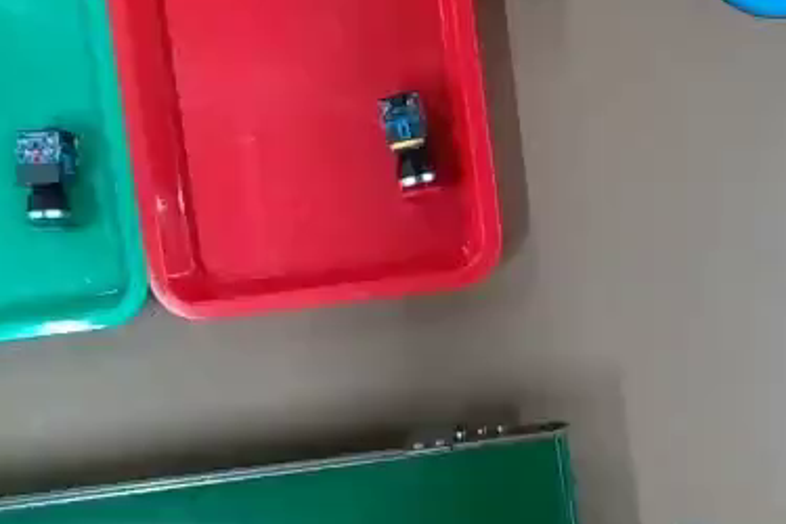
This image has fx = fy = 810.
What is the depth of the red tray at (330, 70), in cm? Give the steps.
Real span: about 26.1 cm
Endpoints: (123, 99), (476, 51)
Span in pixels = sqrt((476 - 123)^2 + (99 - 51)^2) = 356 px
Depth = focal length * real span / span in pixels = 810 * 26.1 / 356 = 59.4 cm
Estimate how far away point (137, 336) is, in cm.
63.3
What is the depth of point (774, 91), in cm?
60.8
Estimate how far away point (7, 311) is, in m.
0.627
